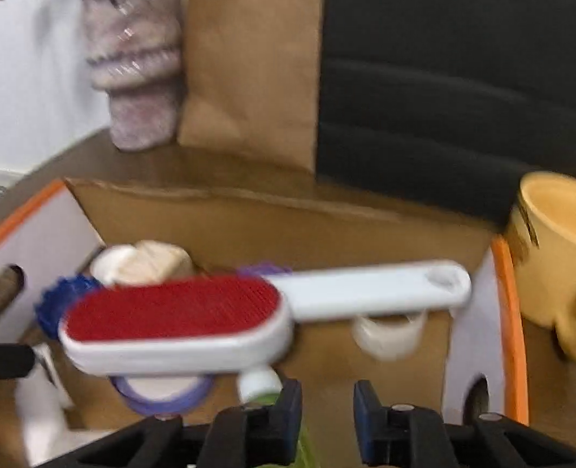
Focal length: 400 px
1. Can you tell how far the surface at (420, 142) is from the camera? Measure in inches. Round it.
Close to 14 inches.
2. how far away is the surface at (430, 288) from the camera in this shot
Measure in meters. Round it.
0.21 meters, roughly.
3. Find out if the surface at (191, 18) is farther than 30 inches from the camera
no
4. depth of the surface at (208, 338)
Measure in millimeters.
Around 184 millimeters.
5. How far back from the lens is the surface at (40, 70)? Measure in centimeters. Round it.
Approximately 68 centimeters.
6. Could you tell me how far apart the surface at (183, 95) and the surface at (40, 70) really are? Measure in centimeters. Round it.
Looks like 44 centimeters.
